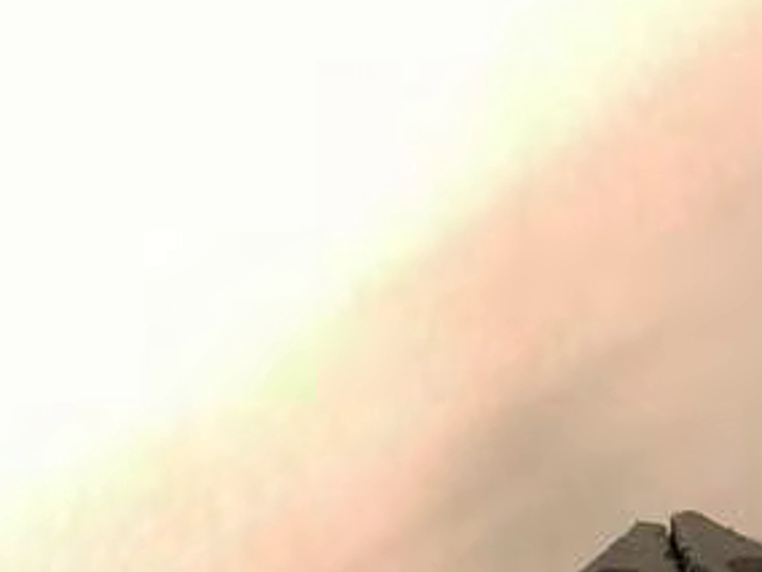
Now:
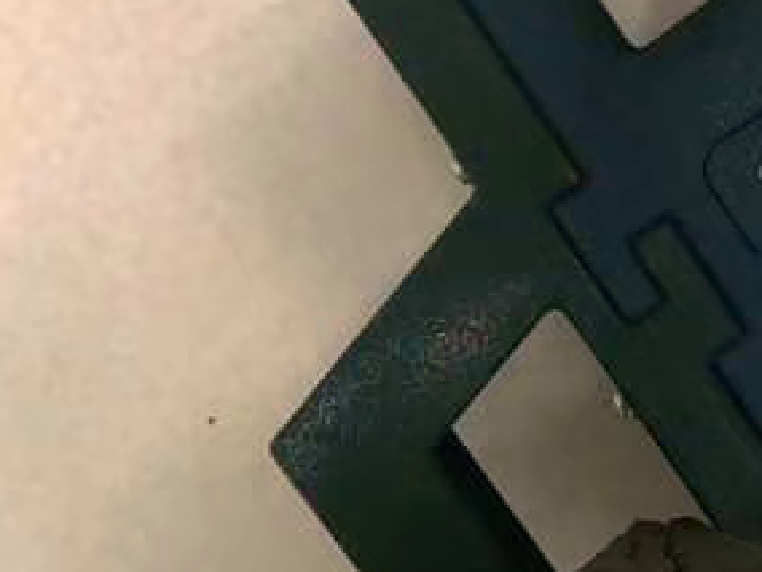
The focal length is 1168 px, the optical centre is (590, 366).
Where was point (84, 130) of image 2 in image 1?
out of view
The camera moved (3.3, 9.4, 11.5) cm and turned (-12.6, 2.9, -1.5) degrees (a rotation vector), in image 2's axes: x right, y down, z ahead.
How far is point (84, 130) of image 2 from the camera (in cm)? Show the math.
In image 1: out of view, so can't triangulate
Depth by eye ≈ 20.0 cm
